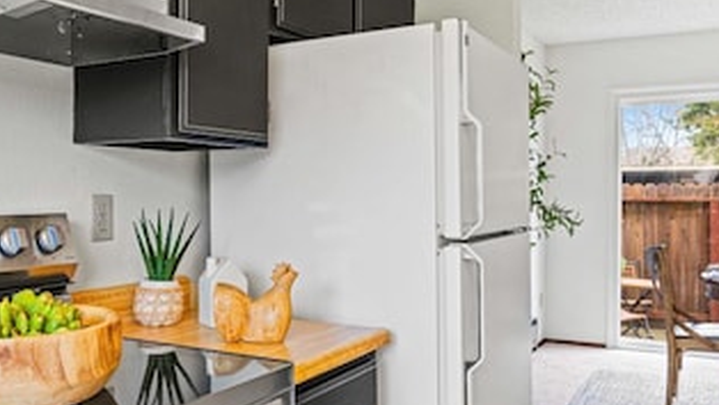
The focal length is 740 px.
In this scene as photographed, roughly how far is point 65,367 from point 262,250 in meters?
0.97

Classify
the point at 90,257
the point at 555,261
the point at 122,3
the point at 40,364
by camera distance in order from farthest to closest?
the point at 555,261
the point at 90,257
the point at 122,3
the point at 40,364

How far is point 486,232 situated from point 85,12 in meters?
1.15

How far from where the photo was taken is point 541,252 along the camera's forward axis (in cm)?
608

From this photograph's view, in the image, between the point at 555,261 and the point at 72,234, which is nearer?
the point at 72,234

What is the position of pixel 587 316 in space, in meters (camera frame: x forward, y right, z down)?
(5.98, 1.80, 0.92)

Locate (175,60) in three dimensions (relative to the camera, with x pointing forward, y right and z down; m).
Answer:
(1.63, -0.41, -0.31)

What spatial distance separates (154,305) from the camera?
1.80 metres

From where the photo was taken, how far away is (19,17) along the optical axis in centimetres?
131

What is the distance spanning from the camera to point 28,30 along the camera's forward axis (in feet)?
4.62

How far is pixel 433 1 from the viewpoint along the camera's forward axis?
288cm

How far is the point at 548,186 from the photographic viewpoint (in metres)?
6.14

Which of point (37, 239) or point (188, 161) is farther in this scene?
point (188, 161)

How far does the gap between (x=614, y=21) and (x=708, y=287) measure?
2177 mm

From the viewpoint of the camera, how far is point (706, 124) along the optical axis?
225 inches

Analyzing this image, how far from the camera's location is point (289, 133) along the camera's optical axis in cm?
194

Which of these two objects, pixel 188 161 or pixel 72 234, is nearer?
pixel 72 234

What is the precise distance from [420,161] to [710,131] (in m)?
4.67

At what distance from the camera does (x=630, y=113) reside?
19.5ft

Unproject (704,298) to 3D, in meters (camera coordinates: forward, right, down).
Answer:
(5.85, 2.63, 0.75)

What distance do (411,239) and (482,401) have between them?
1.61 feet

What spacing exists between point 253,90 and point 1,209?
2.15ft

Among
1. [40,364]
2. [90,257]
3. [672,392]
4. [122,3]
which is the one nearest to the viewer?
[40,364]
